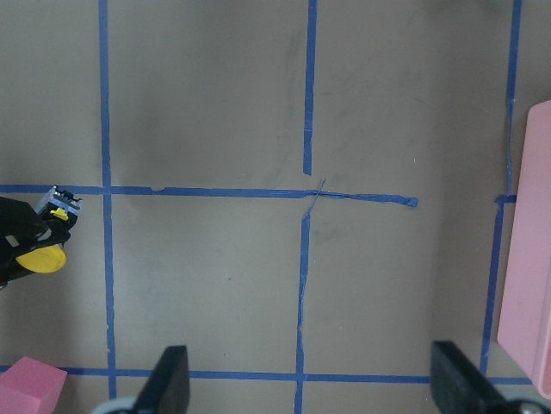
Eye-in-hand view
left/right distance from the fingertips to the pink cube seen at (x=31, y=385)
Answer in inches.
Left 11.8 in
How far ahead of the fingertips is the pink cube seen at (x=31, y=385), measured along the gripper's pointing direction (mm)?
Around 282 mm
